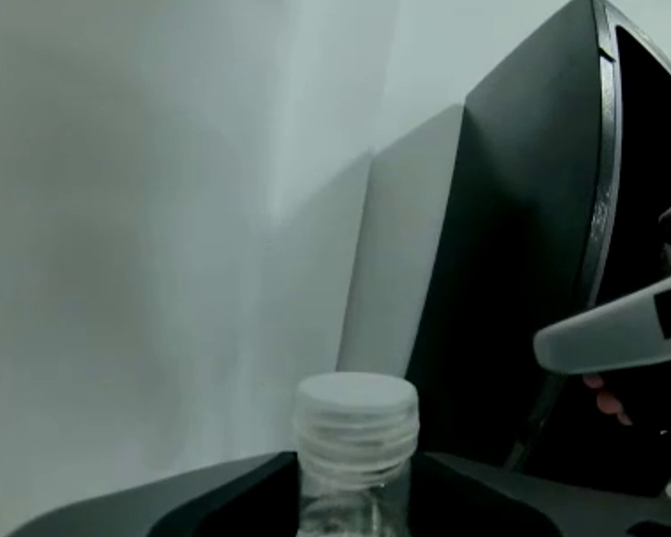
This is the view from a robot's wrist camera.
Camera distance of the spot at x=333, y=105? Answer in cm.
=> roughly 44.3 centimeters
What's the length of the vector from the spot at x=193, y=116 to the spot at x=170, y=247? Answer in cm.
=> roughly 10.9 centimeters
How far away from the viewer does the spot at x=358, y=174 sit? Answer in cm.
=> roughly 45.4 centimeters
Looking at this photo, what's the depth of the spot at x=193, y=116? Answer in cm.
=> roughly 20.1 centimeters
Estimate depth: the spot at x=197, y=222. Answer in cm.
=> roughly 23.7 centimeters
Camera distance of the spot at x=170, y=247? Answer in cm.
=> roughly 20.1 centimeters
